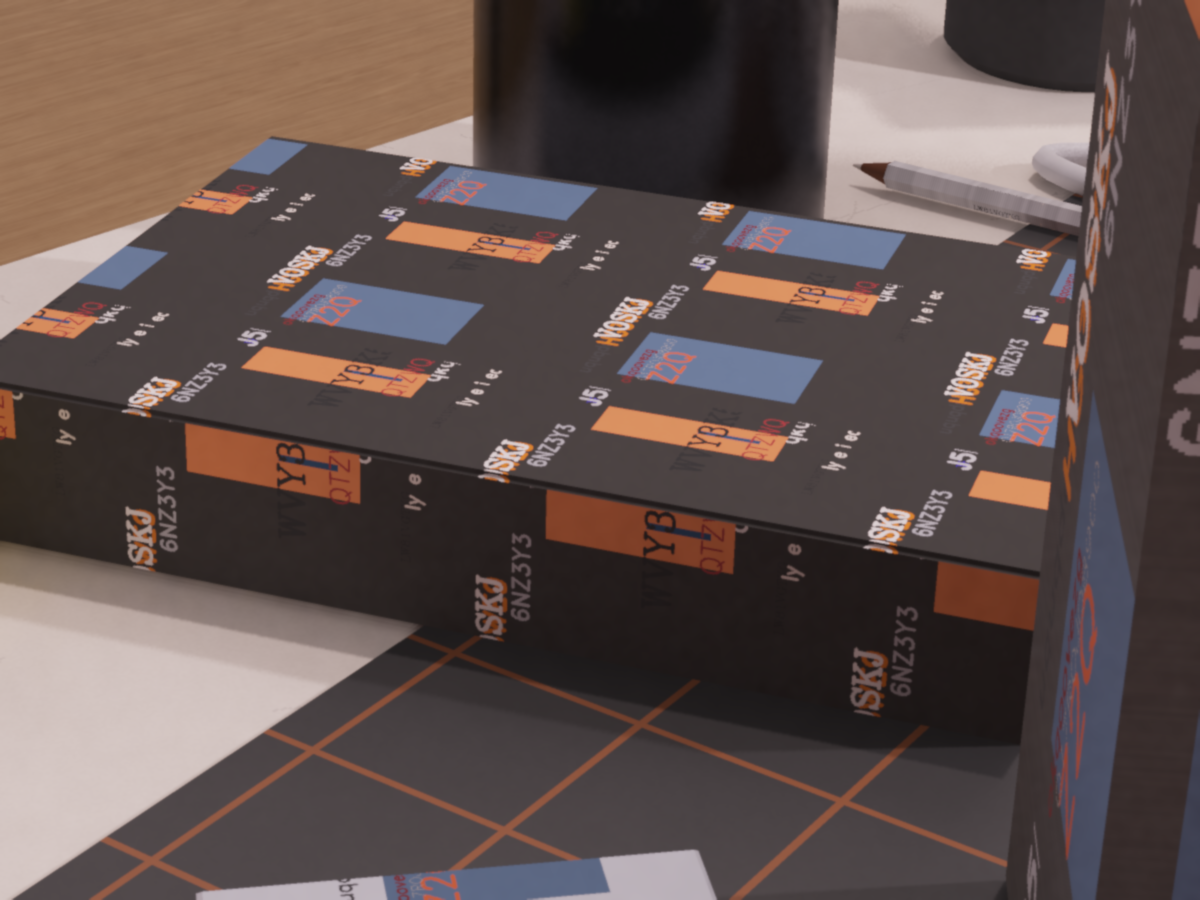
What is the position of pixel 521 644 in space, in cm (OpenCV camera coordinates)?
(-1.4, 3.4, 48.8)

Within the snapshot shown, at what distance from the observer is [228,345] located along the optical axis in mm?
520

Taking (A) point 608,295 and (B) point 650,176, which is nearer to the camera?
(A) point 608,295

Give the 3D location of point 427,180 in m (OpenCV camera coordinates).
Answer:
(-0.037, -0.058, 0.600)

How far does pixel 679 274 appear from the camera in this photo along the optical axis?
55.7 cm

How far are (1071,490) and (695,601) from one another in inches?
4.47

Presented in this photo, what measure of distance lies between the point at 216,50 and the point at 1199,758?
3309mm

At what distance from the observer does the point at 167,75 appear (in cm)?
343.8

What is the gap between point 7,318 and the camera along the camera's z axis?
0.611 m

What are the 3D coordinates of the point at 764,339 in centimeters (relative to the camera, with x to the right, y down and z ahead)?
(3.1, -2.1, 52.9)

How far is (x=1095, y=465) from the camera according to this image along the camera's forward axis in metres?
0.347

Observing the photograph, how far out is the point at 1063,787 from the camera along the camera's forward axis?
0.360 meters

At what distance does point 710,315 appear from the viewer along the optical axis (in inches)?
21.22

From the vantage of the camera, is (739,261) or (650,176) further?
(650,176)

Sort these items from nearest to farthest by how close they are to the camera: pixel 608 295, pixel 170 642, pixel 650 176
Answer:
pixel 170 642
pixel 608 295
pixel 650 176

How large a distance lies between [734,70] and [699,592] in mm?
186

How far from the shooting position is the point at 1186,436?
0.971ft

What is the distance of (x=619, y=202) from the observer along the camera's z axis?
591 mm

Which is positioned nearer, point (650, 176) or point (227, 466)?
point (227, 466)

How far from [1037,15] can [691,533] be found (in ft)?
1.110

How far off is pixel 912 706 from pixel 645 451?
0.065m

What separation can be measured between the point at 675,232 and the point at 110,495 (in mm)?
139

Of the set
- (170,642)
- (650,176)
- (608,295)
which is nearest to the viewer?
(170,642)
